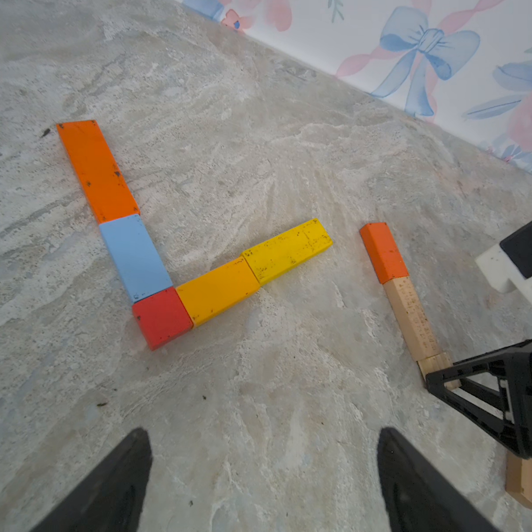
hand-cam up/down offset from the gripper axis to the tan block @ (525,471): 18.0cm down.
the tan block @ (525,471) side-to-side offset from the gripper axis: 22.9cm to the right.
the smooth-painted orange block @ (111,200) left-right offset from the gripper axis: 11.4cm to the left.
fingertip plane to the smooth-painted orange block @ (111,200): 15.5cm.
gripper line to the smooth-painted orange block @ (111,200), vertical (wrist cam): 3.2cm up.
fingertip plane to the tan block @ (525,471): 9.7cm.
